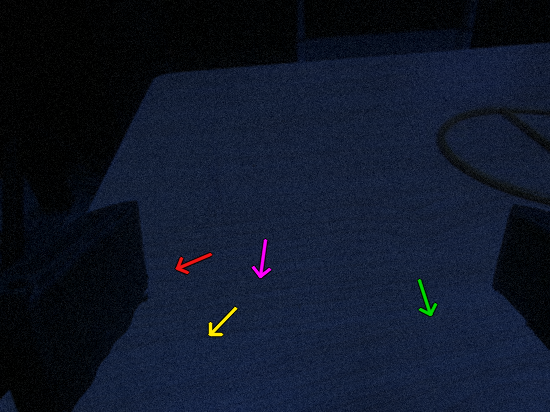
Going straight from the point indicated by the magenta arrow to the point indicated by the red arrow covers 0.045 meters.
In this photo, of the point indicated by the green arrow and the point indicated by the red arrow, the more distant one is the point indicated by the red arrow.
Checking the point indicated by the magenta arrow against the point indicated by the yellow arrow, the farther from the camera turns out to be the point indicated by the magenta arrow.
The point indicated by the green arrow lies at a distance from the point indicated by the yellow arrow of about 0.097 meters.
